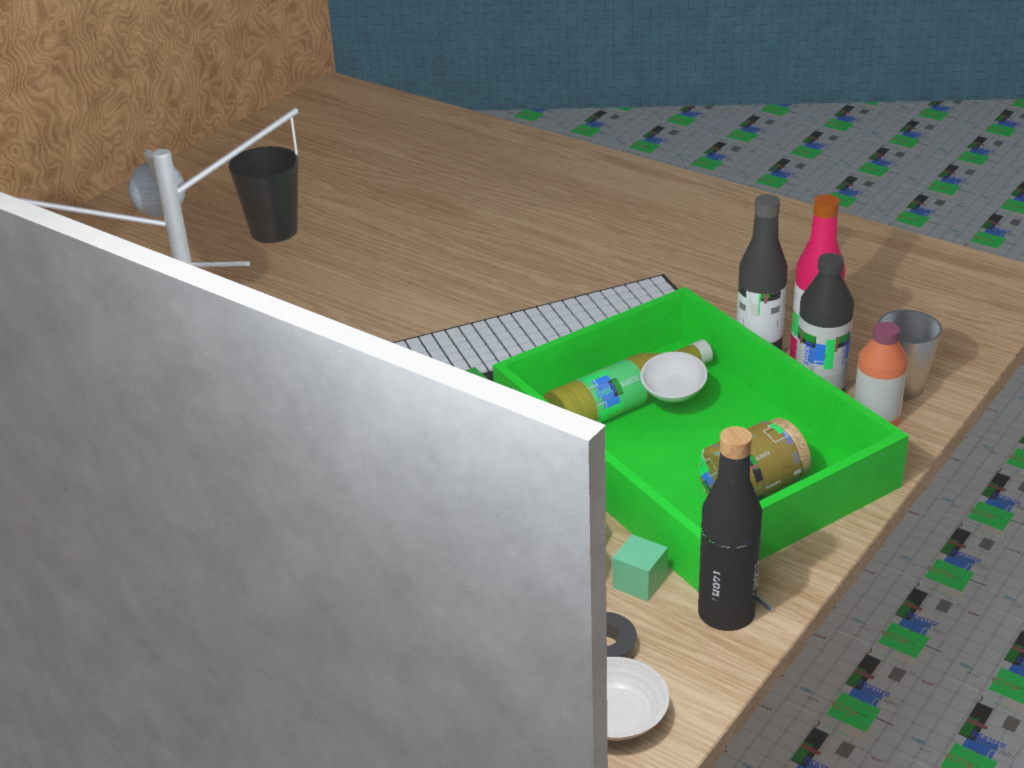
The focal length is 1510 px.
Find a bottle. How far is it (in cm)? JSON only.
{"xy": [730, 539], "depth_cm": 148.8}
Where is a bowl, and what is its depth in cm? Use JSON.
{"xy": [674, 376], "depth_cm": 185.3}
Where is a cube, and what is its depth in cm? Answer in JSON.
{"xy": [639, 567], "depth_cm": 158.1}
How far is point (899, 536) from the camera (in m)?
2.650
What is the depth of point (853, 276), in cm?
211.7
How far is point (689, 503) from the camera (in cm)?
172.5
